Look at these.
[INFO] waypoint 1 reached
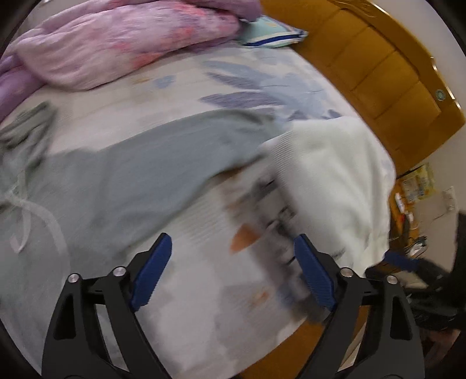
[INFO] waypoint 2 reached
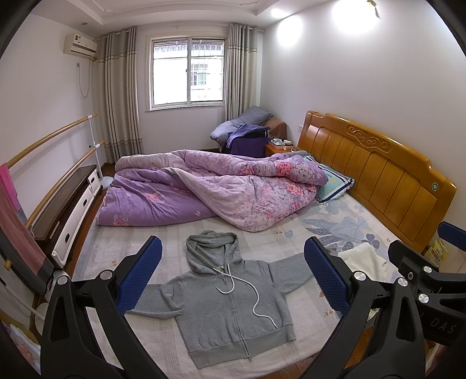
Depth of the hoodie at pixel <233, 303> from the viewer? About 65.1 centimetres.
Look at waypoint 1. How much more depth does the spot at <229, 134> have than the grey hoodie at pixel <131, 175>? By about 9.1 centimetres.
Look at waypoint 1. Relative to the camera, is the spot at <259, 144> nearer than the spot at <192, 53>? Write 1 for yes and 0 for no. 1
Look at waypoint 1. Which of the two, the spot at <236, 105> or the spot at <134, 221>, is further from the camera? The spot at <236, 105> is more distant.
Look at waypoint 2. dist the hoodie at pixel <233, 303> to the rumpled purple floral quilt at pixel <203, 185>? Best guess: 72.0 centimetres.
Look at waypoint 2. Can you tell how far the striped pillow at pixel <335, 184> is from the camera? Roughly 136.7 centimetres.
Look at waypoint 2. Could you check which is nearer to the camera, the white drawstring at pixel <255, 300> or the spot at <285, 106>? The closer one is the white drawstring at pixel <255, 300>.
